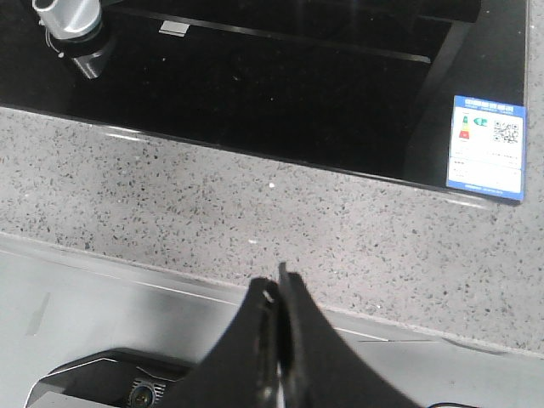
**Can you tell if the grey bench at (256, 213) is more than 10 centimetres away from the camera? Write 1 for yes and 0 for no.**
1

